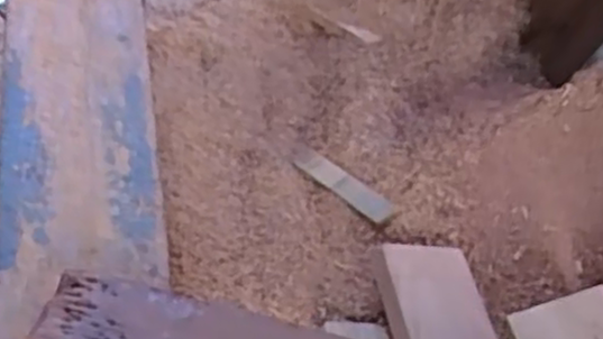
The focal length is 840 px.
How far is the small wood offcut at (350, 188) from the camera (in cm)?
116.3
